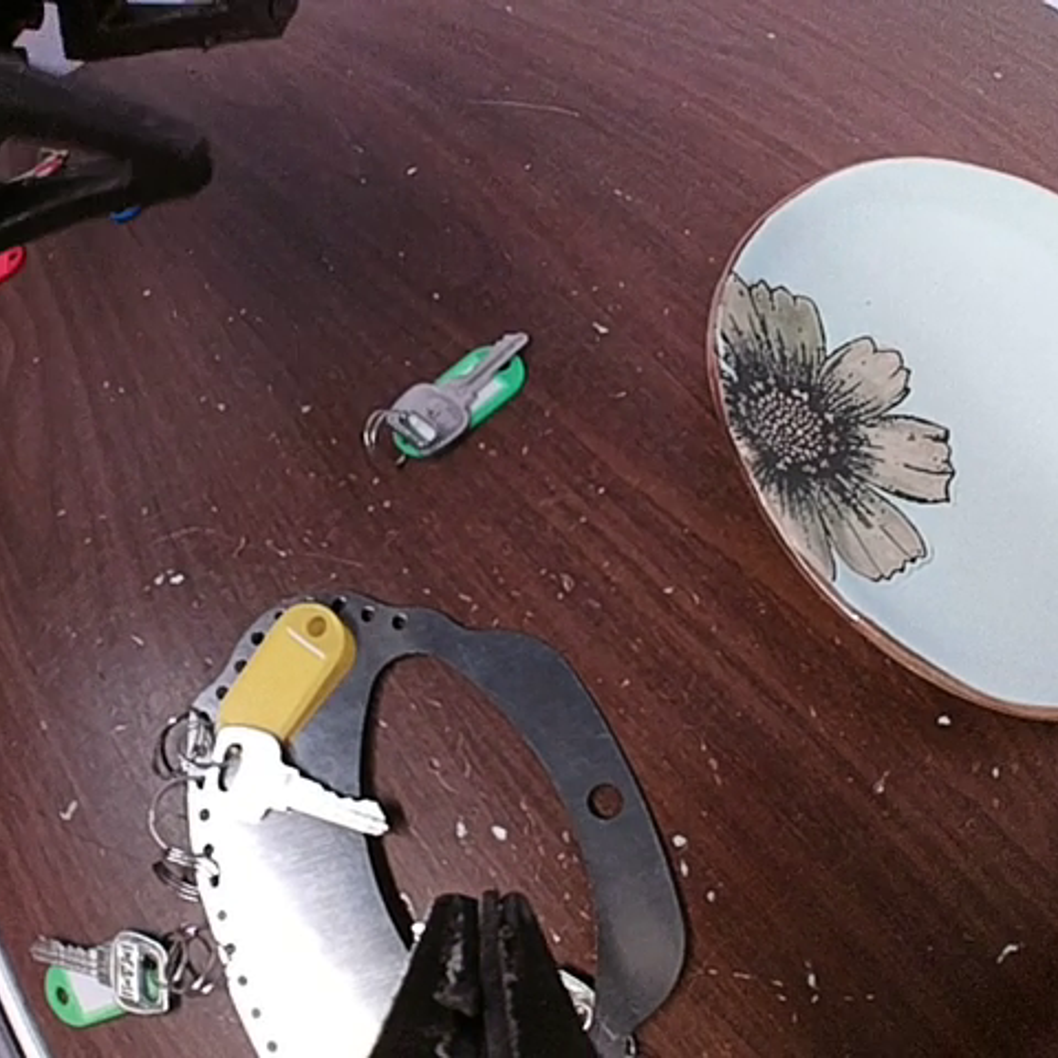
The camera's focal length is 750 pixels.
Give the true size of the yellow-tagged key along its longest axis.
3.9 cm
